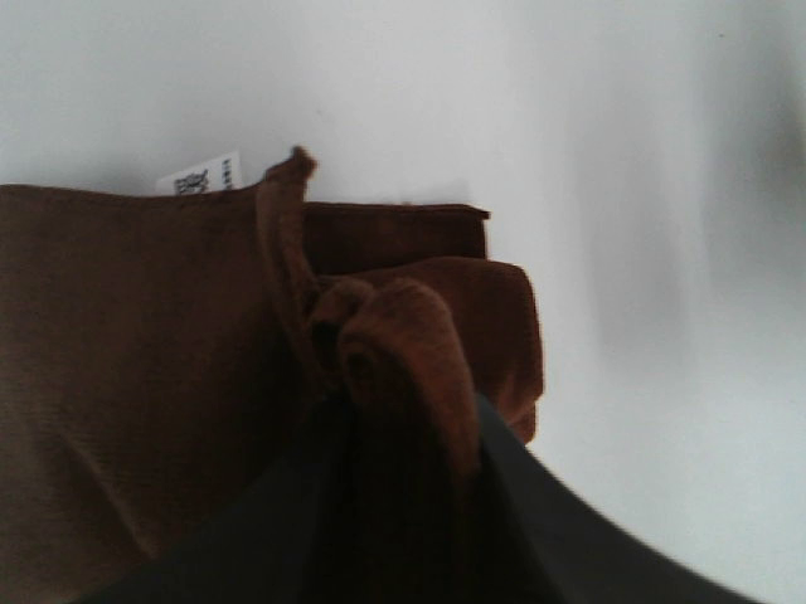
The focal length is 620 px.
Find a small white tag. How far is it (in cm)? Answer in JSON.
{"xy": [217, 175], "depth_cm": 23.0}
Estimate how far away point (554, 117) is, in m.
0.290
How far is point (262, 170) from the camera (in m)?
0.236
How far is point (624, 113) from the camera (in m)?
0.306
